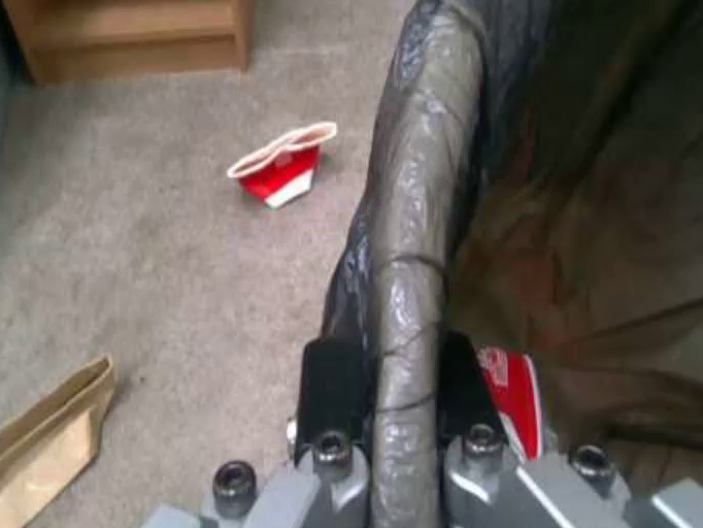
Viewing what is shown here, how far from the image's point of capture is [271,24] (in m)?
1.031

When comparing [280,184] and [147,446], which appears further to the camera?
[280,184]

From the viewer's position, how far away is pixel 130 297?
64.2 cm

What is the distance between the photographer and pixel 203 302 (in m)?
0.637

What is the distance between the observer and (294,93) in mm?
901

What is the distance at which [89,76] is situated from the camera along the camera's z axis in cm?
93.5

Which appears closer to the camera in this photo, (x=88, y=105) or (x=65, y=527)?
(x=65, y=527)

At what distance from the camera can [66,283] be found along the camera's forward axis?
25.66 inches

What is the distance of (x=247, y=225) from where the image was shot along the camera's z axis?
0.714 metres

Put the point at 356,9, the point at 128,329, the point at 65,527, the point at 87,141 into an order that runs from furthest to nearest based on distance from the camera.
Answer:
the point at 356,9
the point at 87,141
the point at 128,329
the point at 65,527

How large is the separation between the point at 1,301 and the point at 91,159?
0.750 feet

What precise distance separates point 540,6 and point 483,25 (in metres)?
0.023

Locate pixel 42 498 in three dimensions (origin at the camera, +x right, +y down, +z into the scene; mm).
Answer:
(-318, 181, 494)

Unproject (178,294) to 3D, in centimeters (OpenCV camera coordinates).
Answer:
(-22.3, 3.0, 64.3)

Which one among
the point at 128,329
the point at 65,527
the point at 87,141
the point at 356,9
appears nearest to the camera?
the point at 65,527

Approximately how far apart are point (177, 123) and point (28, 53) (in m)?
0.319

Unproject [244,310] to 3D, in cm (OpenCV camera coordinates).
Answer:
(-13.4, 4.5, 62.8)

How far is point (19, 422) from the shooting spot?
0.519 m

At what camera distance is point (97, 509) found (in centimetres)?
49.0

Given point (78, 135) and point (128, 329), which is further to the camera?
point (78, 135)

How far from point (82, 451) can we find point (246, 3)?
2.307ft

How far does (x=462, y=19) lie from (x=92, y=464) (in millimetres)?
535

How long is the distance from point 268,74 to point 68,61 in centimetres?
37.5
